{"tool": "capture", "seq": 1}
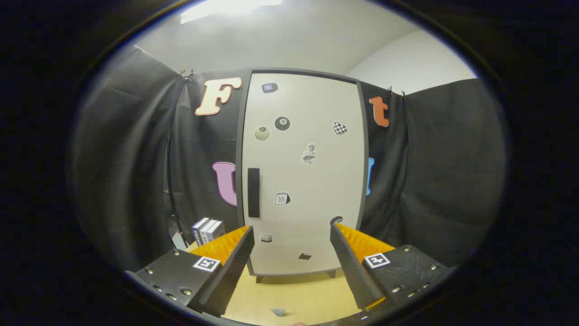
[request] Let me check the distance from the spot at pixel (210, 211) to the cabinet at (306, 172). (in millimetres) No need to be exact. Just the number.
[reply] 692
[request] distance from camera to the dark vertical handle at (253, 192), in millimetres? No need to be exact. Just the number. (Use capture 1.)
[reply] 368
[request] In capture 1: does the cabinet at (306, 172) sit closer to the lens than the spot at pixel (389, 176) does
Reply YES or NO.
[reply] YES
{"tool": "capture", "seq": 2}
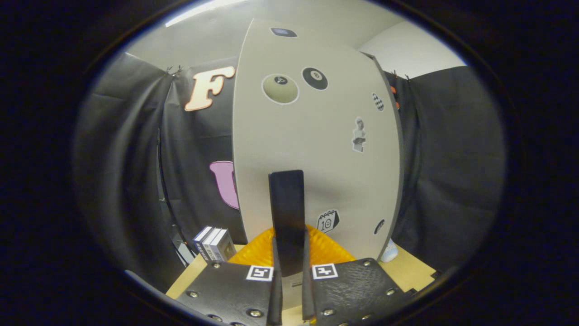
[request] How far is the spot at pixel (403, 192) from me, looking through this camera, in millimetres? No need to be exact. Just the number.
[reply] 410
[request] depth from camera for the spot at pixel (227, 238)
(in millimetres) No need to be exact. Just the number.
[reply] 265
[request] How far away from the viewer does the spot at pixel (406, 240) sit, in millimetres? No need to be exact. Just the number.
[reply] 411
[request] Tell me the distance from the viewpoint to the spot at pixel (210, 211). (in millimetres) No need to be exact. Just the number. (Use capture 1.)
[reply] 742
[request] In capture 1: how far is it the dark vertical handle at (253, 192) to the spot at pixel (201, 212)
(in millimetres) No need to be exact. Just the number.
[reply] 624
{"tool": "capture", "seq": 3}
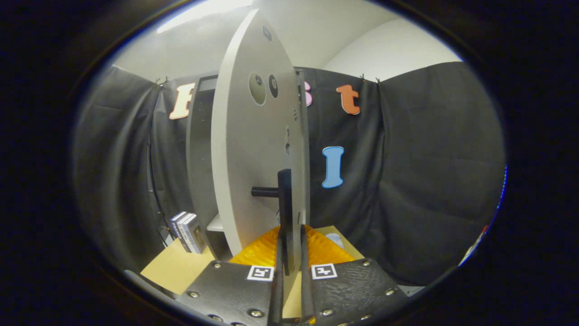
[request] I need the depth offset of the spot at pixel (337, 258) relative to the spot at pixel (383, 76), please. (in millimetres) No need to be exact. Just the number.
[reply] -333
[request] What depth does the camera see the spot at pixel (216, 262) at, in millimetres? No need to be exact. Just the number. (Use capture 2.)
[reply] 67
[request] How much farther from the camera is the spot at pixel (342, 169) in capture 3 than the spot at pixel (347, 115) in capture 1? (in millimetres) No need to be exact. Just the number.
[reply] 86
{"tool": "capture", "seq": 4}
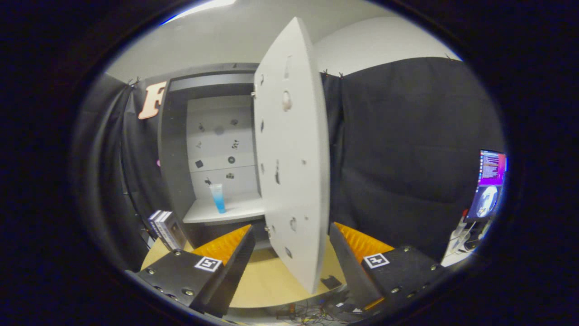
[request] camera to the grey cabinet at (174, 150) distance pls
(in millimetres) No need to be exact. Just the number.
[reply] 474
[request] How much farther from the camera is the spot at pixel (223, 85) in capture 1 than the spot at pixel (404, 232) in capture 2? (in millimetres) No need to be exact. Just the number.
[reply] 264
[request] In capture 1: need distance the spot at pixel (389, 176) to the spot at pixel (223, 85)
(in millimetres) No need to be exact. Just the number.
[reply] 1259
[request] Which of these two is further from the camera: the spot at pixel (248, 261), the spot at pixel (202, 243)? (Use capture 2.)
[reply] spot at pixel (202, 243)
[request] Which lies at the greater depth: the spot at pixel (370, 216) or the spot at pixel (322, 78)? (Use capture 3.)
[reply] spot at pixel (370, 216)
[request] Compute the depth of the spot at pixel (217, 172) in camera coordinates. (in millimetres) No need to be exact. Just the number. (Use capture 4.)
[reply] 695
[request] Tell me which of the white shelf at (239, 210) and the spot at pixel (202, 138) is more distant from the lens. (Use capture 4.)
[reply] spot at pixel (202, 138)
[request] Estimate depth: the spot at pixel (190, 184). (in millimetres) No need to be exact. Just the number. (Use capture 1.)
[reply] 717
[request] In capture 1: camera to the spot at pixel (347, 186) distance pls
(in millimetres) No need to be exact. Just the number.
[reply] 400
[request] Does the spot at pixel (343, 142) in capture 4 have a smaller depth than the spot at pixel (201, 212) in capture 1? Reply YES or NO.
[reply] NO
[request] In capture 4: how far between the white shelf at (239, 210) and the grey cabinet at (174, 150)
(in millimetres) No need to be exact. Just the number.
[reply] 407
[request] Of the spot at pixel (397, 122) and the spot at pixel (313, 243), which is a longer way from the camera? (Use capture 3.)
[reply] spot at pixel (397, 122)
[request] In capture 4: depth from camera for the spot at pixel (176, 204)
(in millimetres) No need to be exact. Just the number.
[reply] 425
